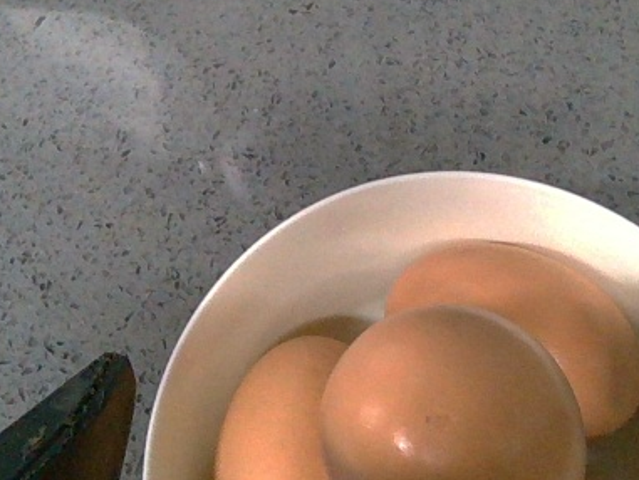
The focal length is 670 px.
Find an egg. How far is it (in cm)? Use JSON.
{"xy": [455, 448], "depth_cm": 8.7}
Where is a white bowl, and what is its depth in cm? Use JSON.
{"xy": [321, 274], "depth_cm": 15.4}
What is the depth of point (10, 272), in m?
0.209
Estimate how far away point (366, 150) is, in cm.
21.1
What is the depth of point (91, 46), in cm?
25.2
